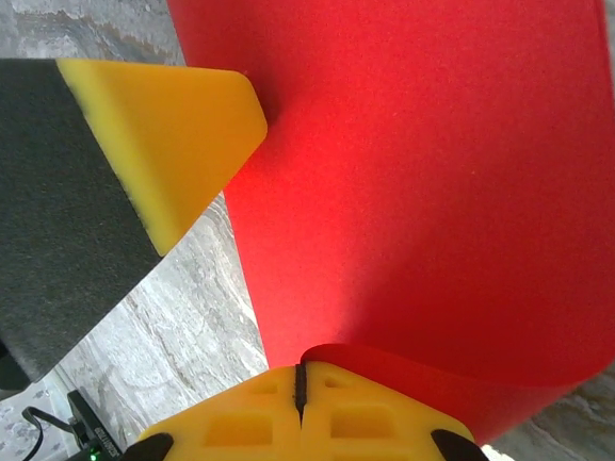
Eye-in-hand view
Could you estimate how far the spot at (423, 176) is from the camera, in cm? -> 7.6 centimeters
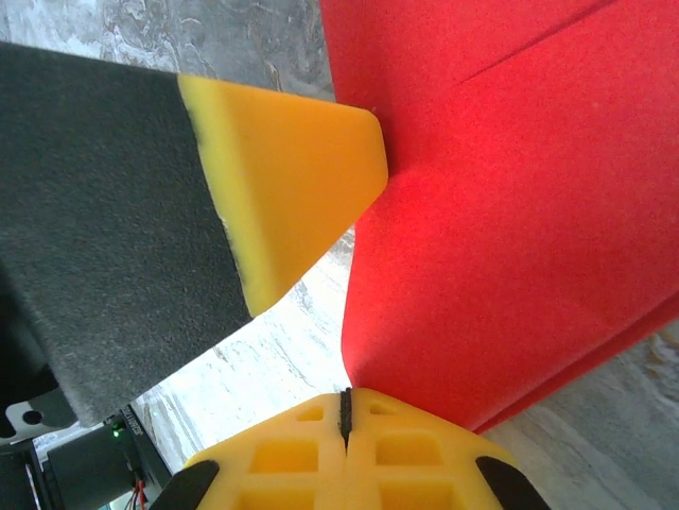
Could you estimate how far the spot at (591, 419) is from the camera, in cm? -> 6.6 centimeters
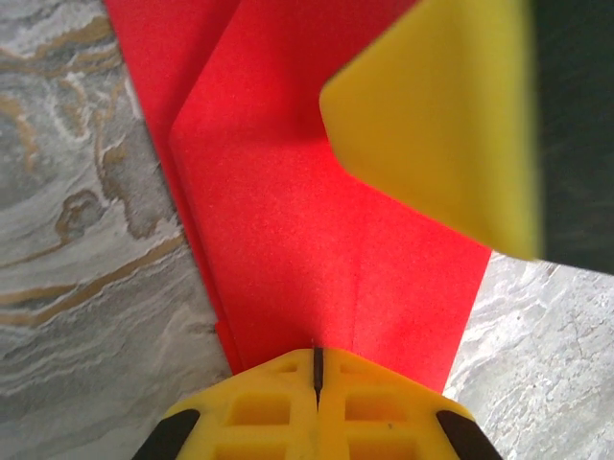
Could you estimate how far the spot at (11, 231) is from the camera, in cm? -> 6.6 centimeters
